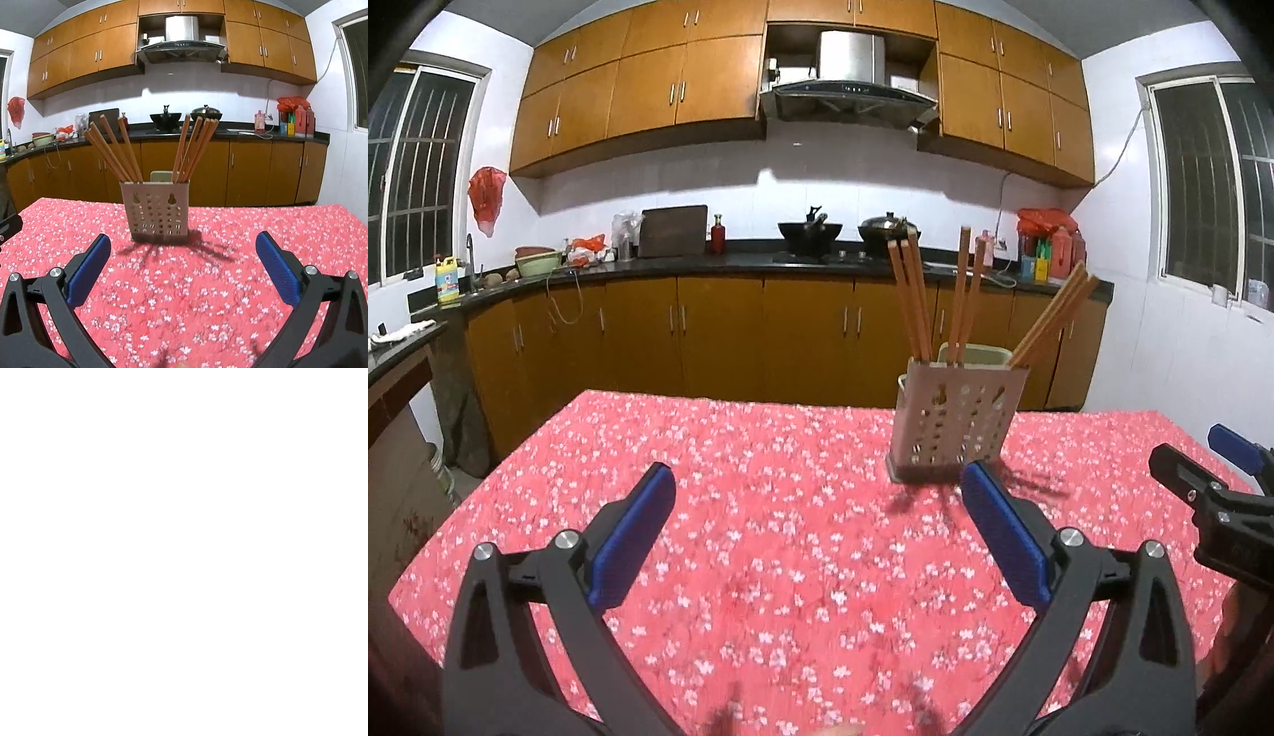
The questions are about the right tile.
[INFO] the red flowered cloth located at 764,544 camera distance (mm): 270
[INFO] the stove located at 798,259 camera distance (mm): 1481
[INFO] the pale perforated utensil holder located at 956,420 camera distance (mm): 330
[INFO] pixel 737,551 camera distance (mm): 259
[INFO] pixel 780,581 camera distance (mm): 235
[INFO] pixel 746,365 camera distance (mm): 1502
